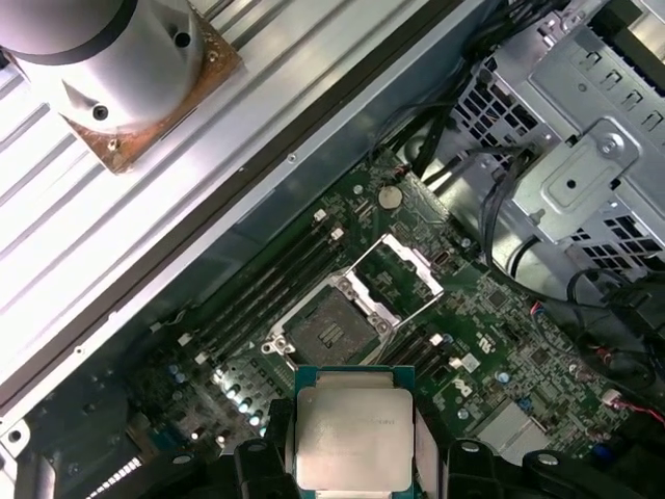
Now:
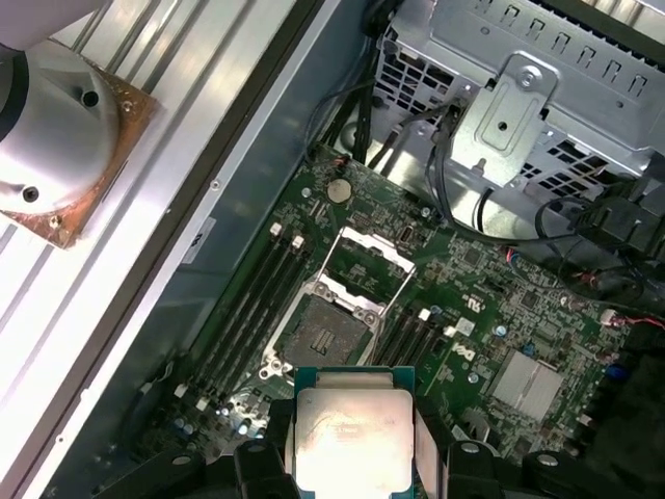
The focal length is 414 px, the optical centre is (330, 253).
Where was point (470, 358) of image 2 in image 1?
[465, 394]
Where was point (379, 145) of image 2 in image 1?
[440, 165]
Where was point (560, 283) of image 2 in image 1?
[574, 350]
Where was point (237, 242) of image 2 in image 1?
[281, 217]
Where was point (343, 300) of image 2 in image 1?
[362, 302]
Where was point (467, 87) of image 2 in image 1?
[547, 136]
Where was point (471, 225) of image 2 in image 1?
[504, 267]
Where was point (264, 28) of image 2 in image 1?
[364, 21]
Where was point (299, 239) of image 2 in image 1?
[339, 232]
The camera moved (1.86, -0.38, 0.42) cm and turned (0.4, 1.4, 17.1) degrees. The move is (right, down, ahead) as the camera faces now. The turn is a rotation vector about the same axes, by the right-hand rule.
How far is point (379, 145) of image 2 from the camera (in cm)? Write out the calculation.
Same point in image 1: (440, 165)
Lens distortion: small
With the camera's turn undone = (440, 165) rotated by (-0.4, -1.4, -17.1) degrees = (399, 142)
Shift in x = 399 - 379 = 20 px
Pixels from centre = 399 - 330 = 69 px
Depth = (focal length · move right - pixels from centre · move ahead) / shift = (414 · 1.86 - 69 · 0.42) / 20 = (770.04 - 28.98) / 20 = 741.06 / 20 = 37.1 cm
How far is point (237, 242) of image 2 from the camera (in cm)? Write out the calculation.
Same point in image 1: (281, 217)
Lens distortion: small
With the camera's turn undone = (281, 217) rotated by (-0.4, -1.4, -17.1) degrees = (263, 237)
Shift in x = 263 - 237 = 26 px
Pixels from centre = 263 - 330 = -67 px
Depth = (focal length · move right - pixels from centre · move ahead) / shift = (414 · 1.86 - (-67) · 0.42) / 26 = (770.04 - (-28.14)) / 26 = 798.18 / 26 = 30.7 cm
